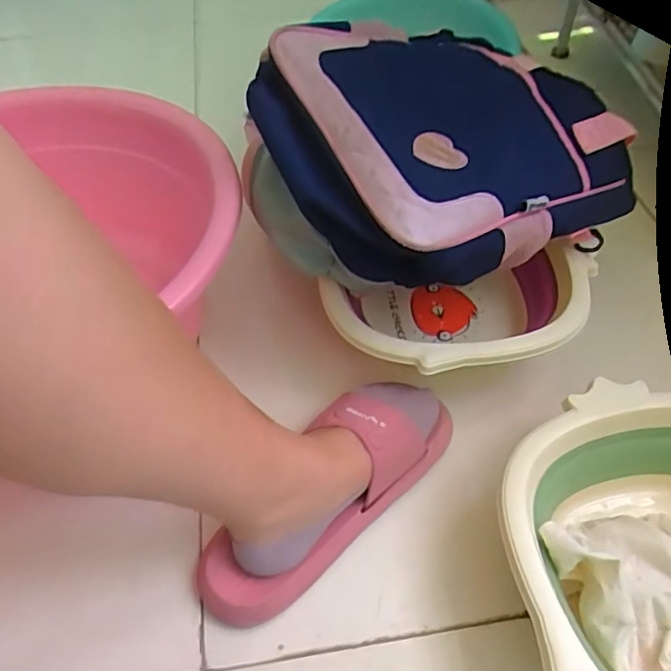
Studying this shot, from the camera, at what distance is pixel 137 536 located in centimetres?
52.2

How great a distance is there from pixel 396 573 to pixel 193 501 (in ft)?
0.67

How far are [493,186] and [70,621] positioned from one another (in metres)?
0.49

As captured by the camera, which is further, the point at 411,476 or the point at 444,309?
the point at 444,309

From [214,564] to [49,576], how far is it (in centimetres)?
13.9

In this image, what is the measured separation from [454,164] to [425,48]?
0.18m

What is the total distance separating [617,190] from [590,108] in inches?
3.28

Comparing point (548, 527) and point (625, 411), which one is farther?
point (625, 411)

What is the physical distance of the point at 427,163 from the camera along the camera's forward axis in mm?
506

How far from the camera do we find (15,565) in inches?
19.26

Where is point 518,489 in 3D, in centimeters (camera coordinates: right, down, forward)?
(14.1, 11.8, 45.9)

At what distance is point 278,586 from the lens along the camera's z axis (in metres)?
0.48

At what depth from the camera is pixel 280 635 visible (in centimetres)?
47.4

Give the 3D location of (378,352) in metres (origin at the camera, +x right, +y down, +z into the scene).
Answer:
(0.039, 0.016, 0.549)

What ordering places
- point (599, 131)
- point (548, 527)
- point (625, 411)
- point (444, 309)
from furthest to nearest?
point (444, 309) > point (599, 131) > point (625, 411) > point (548, 527)

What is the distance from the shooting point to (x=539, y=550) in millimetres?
438

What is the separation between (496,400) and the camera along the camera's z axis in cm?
59.9

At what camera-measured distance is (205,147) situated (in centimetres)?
62.1

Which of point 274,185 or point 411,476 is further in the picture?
point 274,185

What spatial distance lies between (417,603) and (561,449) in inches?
6.86

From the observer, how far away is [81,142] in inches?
27.22

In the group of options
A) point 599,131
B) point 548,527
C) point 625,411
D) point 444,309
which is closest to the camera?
point 548,527

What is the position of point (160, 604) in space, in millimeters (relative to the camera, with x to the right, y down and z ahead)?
(-145, 223, 494)
